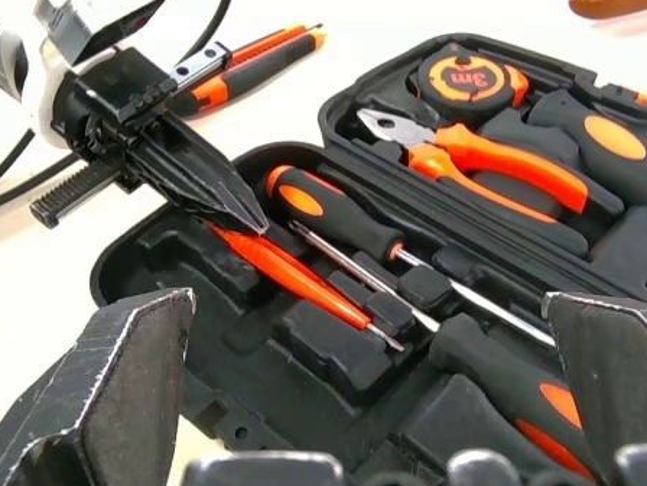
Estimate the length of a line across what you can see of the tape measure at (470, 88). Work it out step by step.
Actual span ≈ 6.2 cm
Edge pixels: (420, 66), (511, 106)
Apparent span = sqrt((511 - 420)^2 + (106 - 66)^2) = 99 px
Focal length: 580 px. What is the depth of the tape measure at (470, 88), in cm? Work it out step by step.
Depth = focal length * actual span / apparent span = 580 * 6.2 / 99 = 36.3 cm
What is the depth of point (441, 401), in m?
0.21
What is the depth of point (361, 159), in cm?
30.2
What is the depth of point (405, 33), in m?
0.43
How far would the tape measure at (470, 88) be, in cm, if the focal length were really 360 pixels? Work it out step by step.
Depth = focal length * actual span / apparent span = 360 * 6.2 / 99 = 22.5 cm
